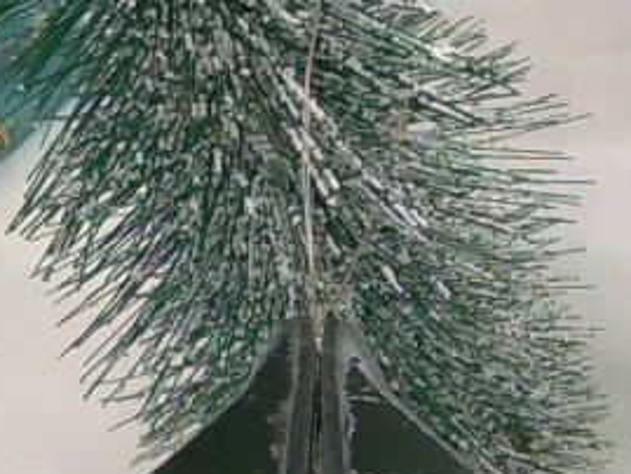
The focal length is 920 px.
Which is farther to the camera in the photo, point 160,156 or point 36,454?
point 36,454

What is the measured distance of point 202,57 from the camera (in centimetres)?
16.7

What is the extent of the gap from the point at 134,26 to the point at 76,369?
33.5 cm

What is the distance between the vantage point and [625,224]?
0.401m

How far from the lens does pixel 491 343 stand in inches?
8.75

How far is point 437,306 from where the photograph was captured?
0.204 metres

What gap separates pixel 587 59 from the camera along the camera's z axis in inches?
18.33

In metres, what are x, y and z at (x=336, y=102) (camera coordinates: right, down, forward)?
(0.004, -0.026, 0.175)

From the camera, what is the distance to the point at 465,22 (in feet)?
1.689

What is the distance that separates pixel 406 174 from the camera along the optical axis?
0.187 m

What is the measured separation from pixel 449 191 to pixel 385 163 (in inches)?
0.72

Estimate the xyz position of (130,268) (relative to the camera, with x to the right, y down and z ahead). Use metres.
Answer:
(-0.039, 0.007, 0.197)

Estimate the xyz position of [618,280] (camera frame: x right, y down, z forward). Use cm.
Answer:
(12.8, 1.8, 38.6)

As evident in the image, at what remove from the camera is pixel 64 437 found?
446 millimetres

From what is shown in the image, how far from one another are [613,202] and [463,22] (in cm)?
15.8

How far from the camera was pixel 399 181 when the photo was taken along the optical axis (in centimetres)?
18.6

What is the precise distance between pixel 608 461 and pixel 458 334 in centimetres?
16.3

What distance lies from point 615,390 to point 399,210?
208 mm

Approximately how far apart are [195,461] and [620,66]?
1.358 ft
